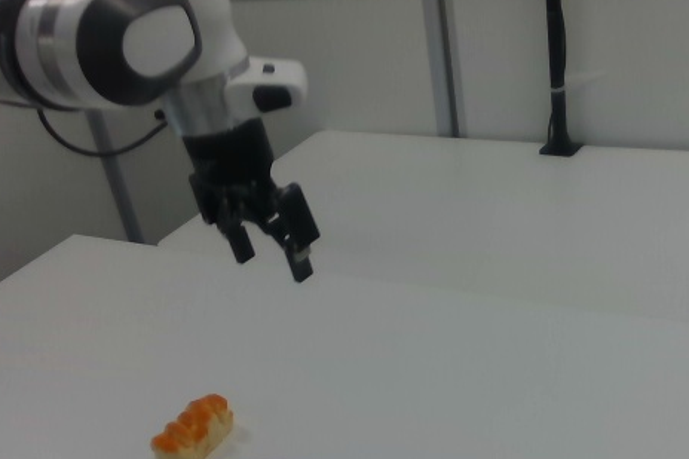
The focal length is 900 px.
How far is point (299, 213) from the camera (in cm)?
84.4
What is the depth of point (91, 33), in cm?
66.6
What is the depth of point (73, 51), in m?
0.670
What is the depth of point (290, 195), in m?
0.835
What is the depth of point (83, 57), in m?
0.670
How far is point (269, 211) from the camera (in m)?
0.870
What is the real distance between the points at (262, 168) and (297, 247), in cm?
8.0
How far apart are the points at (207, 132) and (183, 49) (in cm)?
10.4
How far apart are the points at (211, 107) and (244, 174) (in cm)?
7.1
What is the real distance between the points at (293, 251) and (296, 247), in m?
0.022
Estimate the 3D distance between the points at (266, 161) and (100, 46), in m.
0.204
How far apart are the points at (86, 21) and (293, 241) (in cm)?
26.6
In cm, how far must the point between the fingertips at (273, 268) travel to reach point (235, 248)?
4.8
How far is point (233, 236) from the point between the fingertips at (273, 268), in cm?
5.4
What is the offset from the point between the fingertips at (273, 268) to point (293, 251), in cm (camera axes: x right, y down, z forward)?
2.8, -1.2, -5.7
